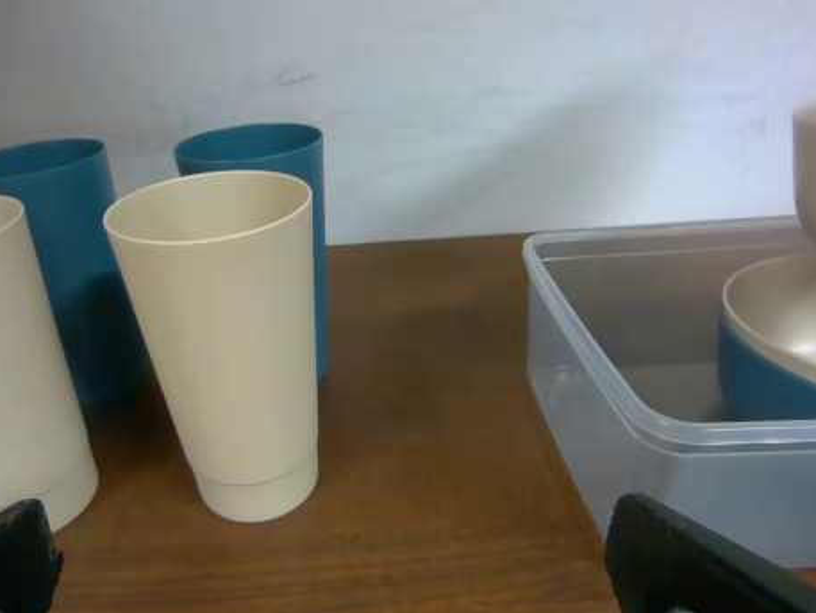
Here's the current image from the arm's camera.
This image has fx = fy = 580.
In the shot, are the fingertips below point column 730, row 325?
Yes.

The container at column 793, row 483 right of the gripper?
Yes.

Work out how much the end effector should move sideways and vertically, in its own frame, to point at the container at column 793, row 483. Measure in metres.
0.179 metres to the right / 0.083 metres down.

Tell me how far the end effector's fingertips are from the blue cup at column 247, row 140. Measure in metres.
Approx. 0.326 metres.

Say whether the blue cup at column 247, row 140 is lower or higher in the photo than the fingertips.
Higher.

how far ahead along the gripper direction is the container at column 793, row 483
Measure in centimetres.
Approx. 10.3 centimetres.

